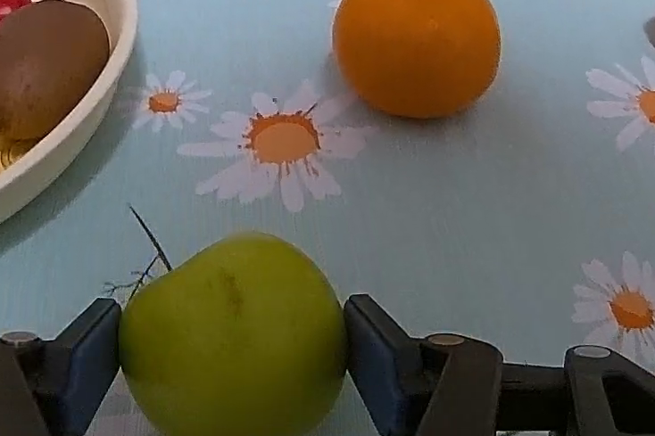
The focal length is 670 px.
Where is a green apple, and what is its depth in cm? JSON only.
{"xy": [235, 346], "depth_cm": 12.3}
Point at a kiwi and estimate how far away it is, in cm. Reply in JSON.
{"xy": [46, 53], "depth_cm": 22.7}
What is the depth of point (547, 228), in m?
0.20
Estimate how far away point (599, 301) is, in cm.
17.5
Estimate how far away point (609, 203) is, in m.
0.20
